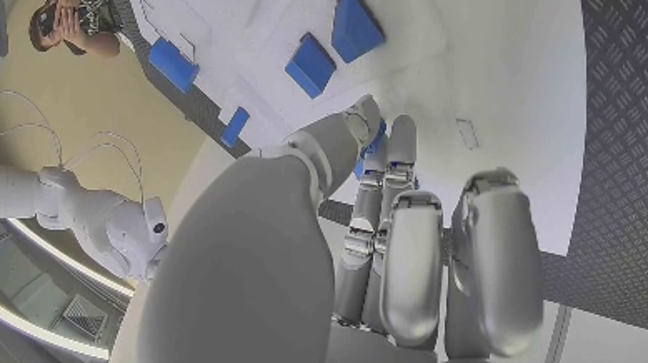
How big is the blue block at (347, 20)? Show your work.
Actual size: about 2.0 cm
Edges: (337, 3), (366, 52)
Apparent size = sqrt((366 - 337)^2 + (52 - 3)^2) = 57 px
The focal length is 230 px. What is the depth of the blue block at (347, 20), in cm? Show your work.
Distance = focal length * actual size / apparent size = 230 * 2.0 / 57 = 8.1 cm
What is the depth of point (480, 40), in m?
0.065
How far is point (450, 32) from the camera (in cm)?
7.0
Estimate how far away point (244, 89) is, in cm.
20.9
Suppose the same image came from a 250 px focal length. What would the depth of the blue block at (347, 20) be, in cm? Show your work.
Distance = focal length * actual size / apparent size = 250 * 2.0 / 57 = 8.8 cm
